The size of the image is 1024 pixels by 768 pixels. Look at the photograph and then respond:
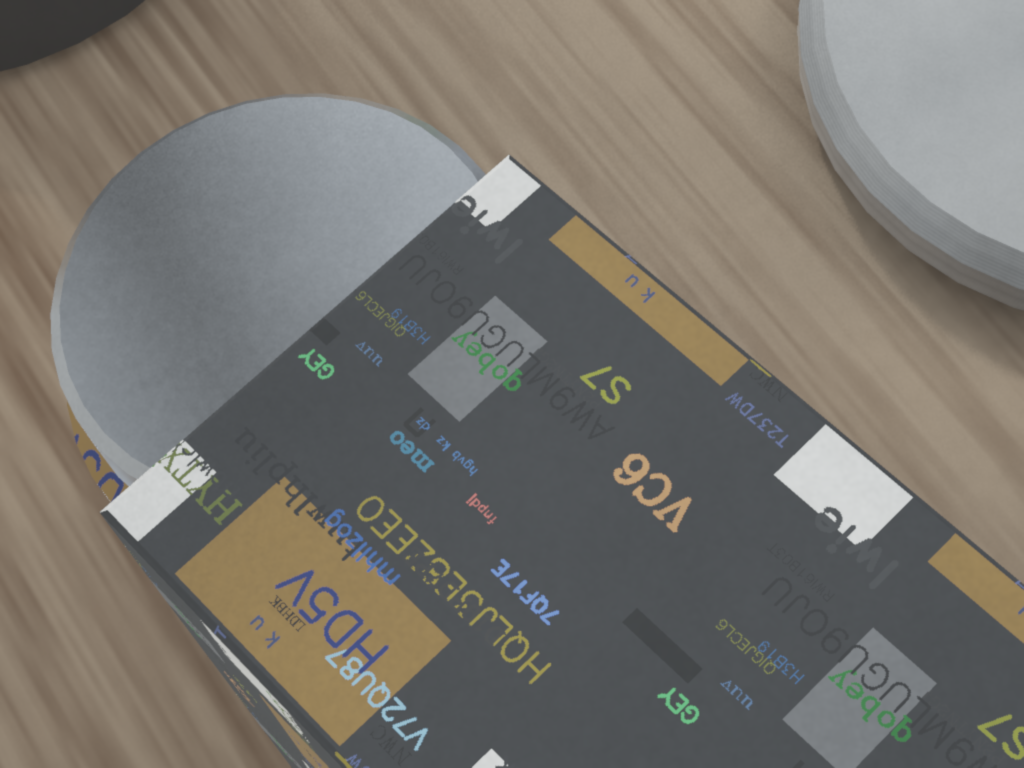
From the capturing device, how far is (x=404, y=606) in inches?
8.18

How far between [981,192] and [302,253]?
157 millimetres

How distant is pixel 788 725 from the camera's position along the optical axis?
198 millimetres

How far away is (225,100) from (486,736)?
27.1cm

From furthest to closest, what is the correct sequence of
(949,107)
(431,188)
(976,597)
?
(949,107) > (431,188) > (976,597)

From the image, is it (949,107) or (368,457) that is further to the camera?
(949,107)

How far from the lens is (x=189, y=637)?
0.391m

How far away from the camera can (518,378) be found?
0.218 meters

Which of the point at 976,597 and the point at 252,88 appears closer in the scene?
the point at 976,597

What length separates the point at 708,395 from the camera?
21.5cm

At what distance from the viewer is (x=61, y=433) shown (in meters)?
0.413

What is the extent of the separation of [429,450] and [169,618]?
191mm

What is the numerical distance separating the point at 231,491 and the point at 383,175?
0.102 metres

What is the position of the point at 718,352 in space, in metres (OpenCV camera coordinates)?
(0.022, -0.003, 0.217)

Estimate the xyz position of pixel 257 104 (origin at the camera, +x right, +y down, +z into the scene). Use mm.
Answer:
(-40, -44, 316)

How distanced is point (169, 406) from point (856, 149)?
17.3 centimetres

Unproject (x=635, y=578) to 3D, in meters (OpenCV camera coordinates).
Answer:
(0.013, 0.020, 0.207)

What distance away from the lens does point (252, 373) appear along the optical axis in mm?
295

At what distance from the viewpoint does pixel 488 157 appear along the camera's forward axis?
43.2 cm

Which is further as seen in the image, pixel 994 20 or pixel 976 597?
pixel 994 20

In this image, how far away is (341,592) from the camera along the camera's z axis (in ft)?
0.686

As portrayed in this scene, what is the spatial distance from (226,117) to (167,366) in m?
0.044

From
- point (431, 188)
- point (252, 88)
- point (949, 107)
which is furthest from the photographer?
point (252, 88)
